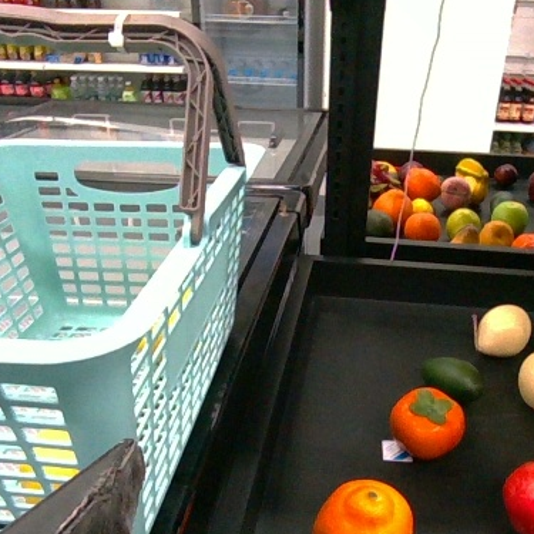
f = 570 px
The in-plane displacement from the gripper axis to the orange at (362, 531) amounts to 3.0 centimetres to the right and 31.1 centimetres down.
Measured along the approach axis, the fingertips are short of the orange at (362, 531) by 26.0 centimetres.
